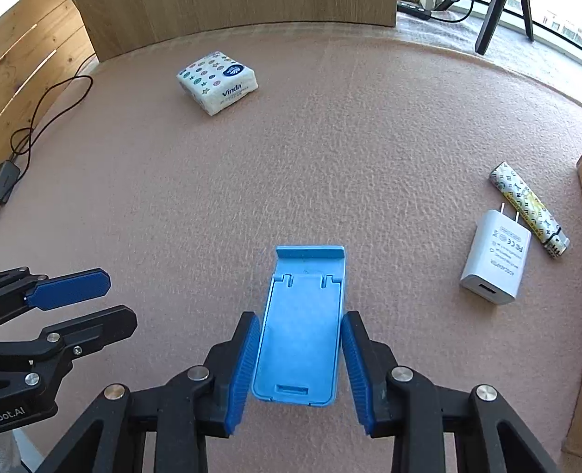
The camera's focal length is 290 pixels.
Camera-to-surface at [279, 22] range, in centimeters? Tell me briefly.
Somewhere near 32.1 centimetres.
How much is the distance from the surface at [279, 22] to the surface at [328, 215], in centimeters? Tell me briefly.
32.3 centimetres or so.
What's the spatial distance between the surface at [401, 10] and the surface at [127, 148], in centimeters? Tell me briefly.
Approximately 41.4 centimetres.
Say which is more distant from the camera: the surface at [483, 252] or the surface at [401, 10]. Tell me briefly.
Probably the surface at [401, 10].
Tell me how far into the scene the surface at [127, 148] sits, measured from the camera. Report lengths in centimeters. Tell me briefly.
It's roughly 25.3 centimetres from the lens.
